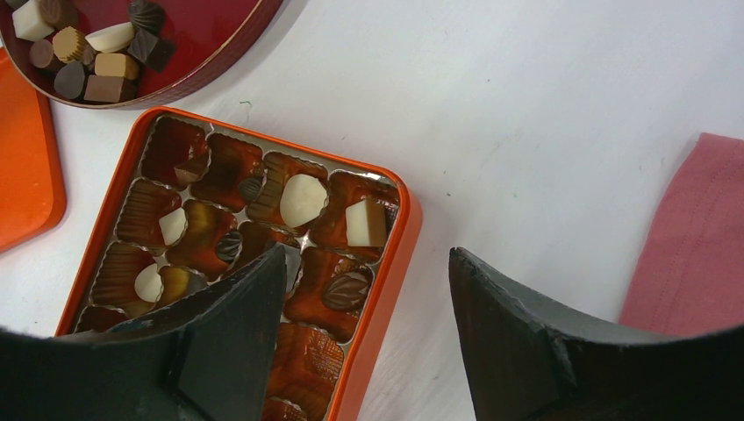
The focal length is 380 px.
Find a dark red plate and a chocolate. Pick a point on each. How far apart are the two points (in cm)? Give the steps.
Dark red plate: at (212, 28), depth ≈ 29.8 cm
Chocolate: at (110, 89), depth ≈ 29.7 cm
Gap in the image plane ≈ 9.4 cm
Depth gap = 29.8 − 29.7 = 0.1 cm
Straight-line distance = √(gap in the image plane² + depth gap²) = √(9.4² + 0.1²) = 9.4 cm
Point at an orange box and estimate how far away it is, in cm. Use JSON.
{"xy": [365, 344], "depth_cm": 19.4}
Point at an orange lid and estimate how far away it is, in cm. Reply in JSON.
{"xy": [32, 186], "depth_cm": 32.7}
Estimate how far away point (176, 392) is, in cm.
6.5
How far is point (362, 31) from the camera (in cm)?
26.8
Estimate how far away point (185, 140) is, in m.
0.250
